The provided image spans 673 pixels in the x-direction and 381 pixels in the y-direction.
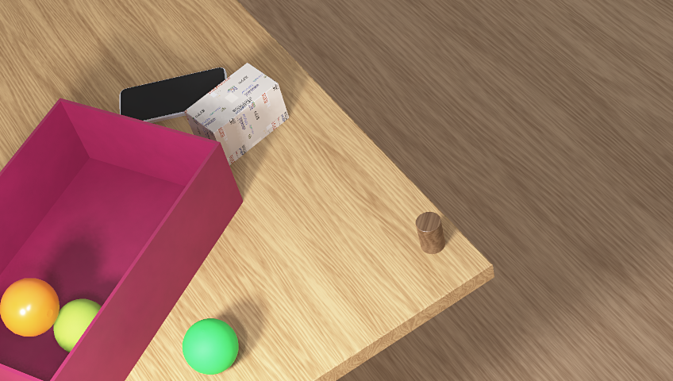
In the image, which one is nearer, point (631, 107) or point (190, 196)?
point (190, 196)

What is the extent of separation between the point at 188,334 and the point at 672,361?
103.1cm

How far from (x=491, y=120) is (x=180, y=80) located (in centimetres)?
94.3

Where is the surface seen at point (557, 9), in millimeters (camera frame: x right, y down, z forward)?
(488, -399, 2772)

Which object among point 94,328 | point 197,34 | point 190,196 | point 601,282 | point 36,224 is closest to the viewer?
point 94,328

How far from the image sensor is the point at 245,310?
155.9 centimetres

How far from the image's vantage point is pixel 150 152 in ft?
5.513

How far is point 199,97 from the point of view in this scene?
1806mm

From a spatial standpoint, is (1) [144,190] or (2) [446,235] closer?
(2) [446,235]

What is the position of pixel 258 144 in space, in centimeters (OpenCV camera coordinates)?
(-10.8, -6.4, 173.6)

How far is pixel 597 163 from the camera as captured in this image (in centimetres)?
247.6

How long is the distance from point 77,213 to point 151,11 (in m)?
0.403

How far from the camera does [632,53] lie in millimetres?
2646

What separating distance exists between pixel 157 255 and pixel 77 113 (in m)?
0.285

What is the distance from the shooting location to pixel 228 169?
1.618 m

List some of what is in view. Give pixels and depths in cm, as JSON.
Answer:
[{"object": "cylinder", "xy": [430, 232], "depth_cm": 152.6}, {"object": "box", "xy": [239, 111], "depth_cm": 168.2}]

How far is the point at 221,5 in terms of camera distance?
6.365 feet

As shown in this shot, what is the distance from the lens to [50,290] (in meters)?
1.506
